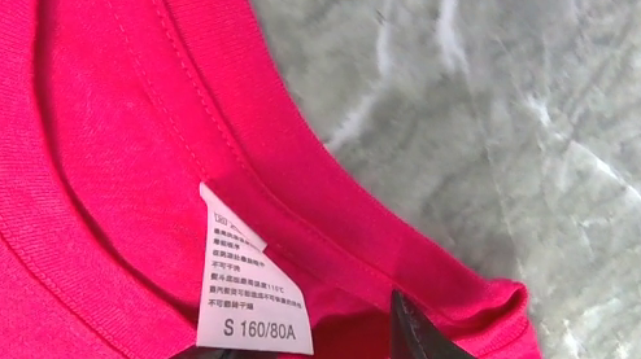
how much further does the gripper need to advance to be level with the red cloth at column 104, row 79
Use a full sentence. The along-axis distance from the fingertips to the red cloth at column 104, row 79 works out to 0.8in.
left/right distance from the fingertips to the red cloth at column 104, row 79
Use a full sentence. Lining my fingers up with the red cloth at column 104, row 79 takes a sideways move of 2.0in to the left.
